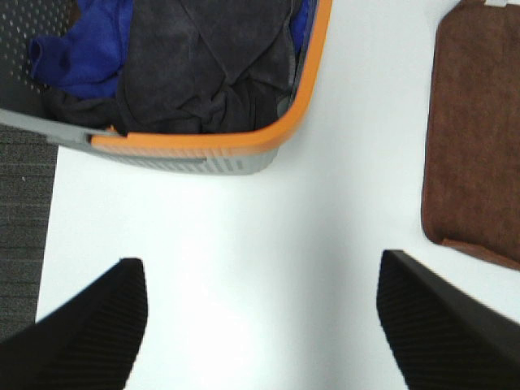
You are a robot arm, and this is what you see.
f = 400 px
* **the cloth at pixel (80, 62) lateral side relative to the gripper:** Left
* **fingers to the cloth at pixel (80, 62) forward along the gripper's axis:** 318 mm
